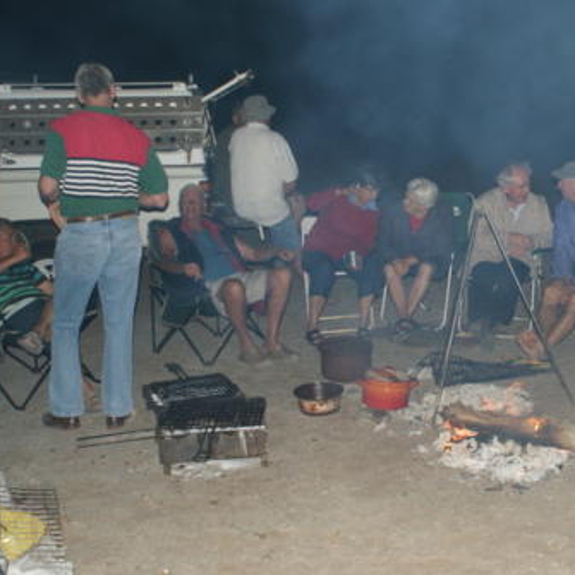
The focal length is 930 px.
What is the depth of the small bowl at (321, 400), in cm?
496.3
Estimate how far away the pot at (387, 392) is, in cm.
507.4
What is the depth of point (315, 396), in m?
4.91
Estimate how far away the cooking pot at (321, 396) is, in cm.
496.3
